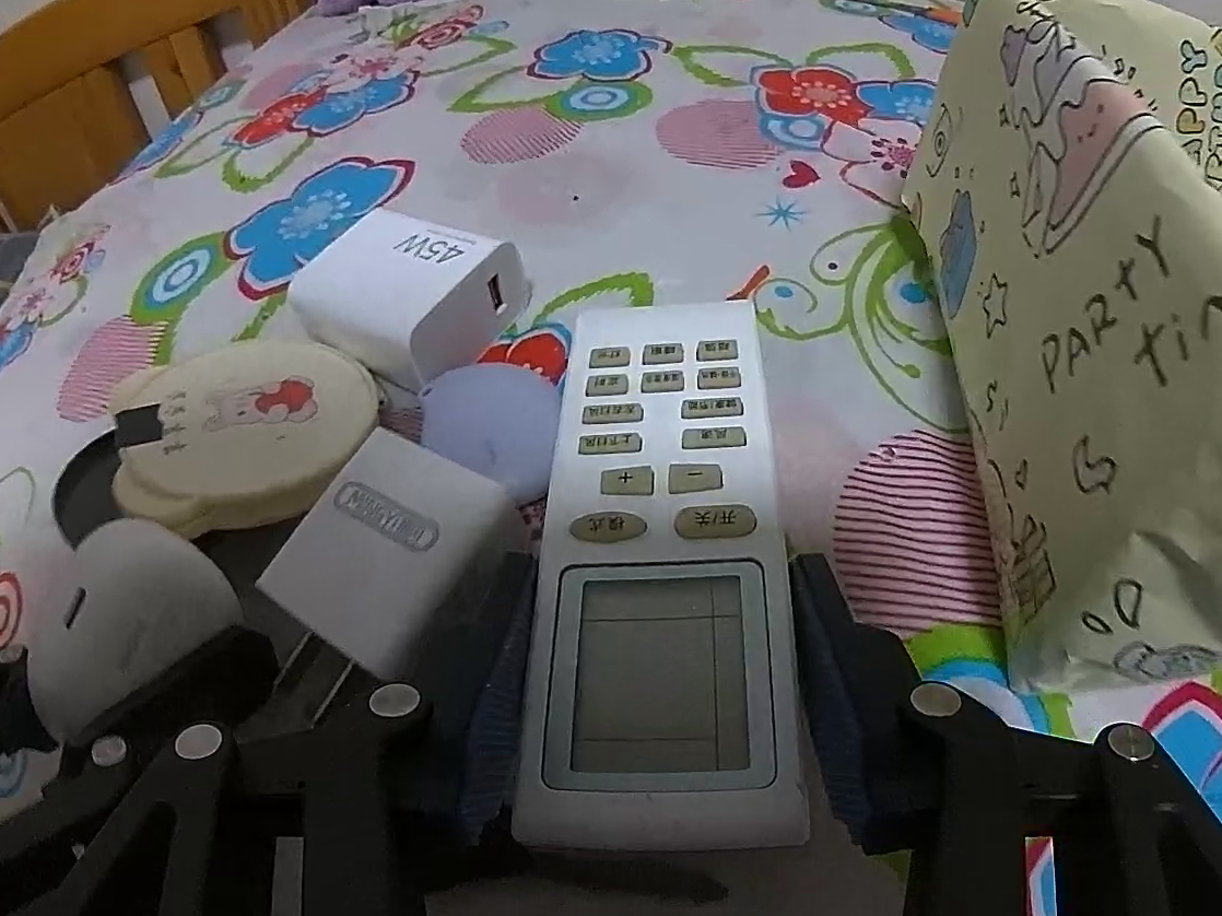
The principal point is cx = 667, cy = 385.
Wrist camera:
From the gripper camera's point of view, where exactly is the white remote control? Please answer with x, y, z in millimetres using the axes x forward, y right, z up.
(95, -1, -45)
